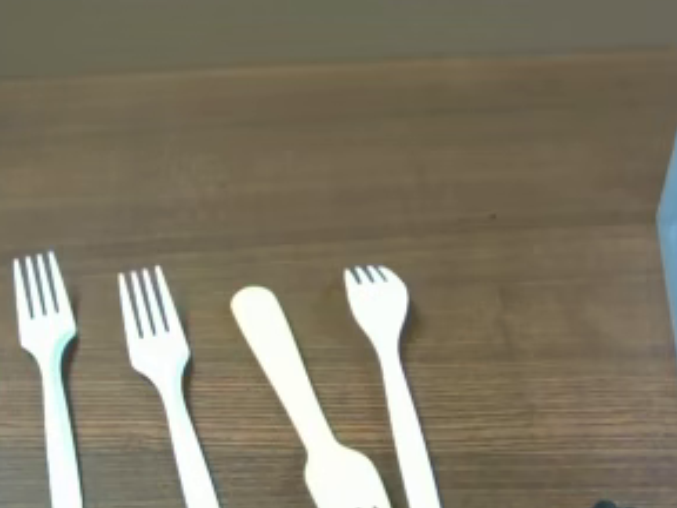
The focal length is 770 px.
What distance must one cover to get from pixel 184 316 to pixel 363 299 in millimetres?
86

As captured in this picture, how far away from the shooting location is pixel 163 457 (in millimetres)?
298

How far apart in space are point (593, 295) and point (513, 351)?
0.06 m

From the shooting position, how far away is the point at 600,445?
1.008 feet

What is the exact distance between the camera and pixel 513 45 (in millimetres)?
613

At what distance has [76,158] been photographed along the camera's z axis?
0.49m

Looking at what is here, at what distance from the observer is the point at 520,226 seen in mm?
427

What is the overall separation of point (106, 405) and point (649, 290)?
0.851 feet

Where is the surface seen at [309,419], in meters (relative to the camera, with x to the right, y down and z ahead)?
(-0.013, 0.068, 0.311)

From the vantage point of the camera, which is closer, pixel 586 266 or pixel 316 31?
pixel 586 266

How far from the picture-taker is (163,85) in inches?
22.84

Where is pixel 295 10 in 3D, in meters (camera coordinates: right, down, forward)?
(-0.035, -0.184, 0.583)

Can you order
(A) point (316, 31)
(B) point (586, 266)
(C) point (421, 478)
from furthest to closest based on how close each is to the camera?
1. (A) point (316, 31)
2. (B) point (586, 266)
3. (C) point (421, 478)

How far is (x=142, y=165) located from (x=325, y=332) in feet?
0.64

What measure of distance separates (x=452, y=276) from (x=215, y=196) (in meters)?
0.15

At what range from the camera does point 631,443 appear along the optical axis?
1.013 feet

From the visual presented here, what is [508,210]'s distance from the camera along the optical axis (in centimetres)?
43.9

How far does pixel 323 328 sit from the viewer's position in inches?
14.17

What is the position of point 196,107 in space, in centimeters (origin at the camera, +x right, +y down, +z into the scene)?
(-10.4, -10.7, 54.9)

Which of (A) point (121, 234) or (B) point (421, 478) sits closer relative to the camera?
(B) point (421, 478)

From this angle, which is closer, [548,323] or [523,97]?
[548,323]

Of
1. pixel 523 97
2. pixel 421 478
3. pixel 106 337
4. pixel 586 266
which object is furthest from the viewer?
pixel 523 97

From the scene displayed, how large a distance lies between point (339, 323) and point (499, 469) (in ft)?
0.33
